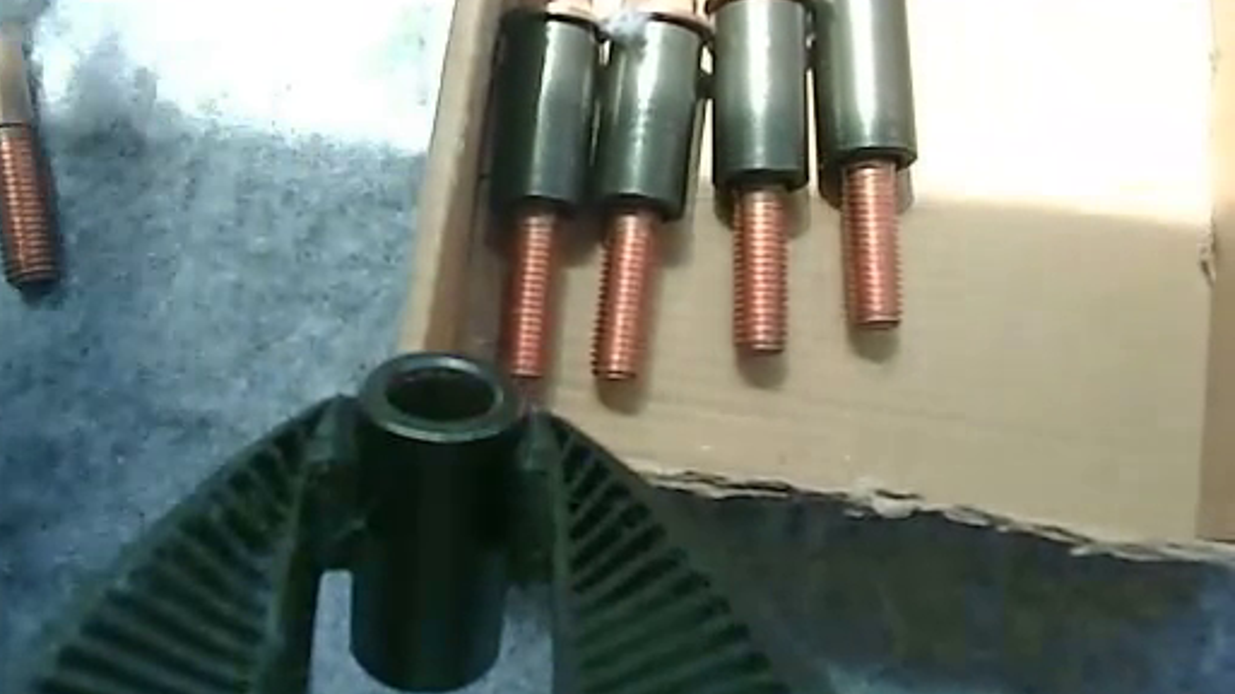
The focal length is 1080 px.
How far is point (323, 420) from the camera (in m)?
0.123
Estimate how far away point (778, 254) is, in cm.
19.7
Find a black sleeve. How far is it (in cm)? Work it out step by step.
Pixel: (422, 536)
Edge pixels: (428, 693), (447, 352)
Size in pixels = √((447 - 428)² + (693 - 352)²) = 342 px
Real size ≈ 4.0 cm
Depth = focal length × real size / size in pixels = 1080 × 4.0 / 342 = 12.6 cm
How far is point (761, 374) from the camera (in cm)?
20.1
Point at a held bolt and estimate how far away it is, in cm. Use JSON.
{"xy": [3, 116], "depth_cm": 20.1}
